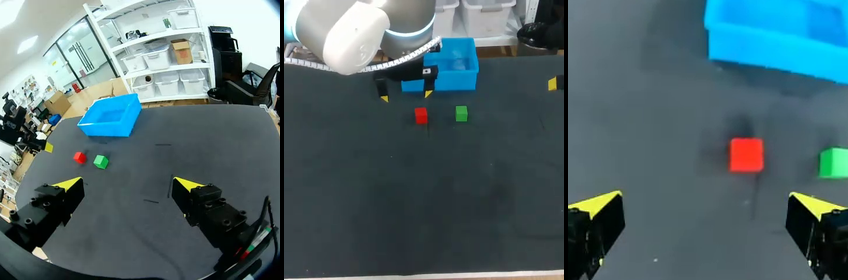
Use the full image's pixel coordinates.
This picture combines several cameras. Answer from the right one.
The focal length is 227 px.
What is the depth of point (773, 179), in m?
0.233
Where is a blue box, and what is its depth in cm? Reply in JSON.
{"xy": [781, 54], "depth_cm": 24.3}
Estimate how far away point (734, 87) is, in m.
0.269
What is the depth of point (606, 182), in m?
0.229
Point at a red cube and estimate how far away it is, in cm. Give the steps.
Position in the image: (746, 154)
Endpoints: (746, 137), (746, 173)
Apparent size = 173 - 137 = 36 px
Actual size ~ 3.5 cm
Depth = focal length * actual size / apparent size = 227 * 3.5 / 36 = 22.1 cm
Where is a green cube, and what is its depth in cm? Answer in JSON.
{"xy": [835, 162], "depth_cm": 21.0}
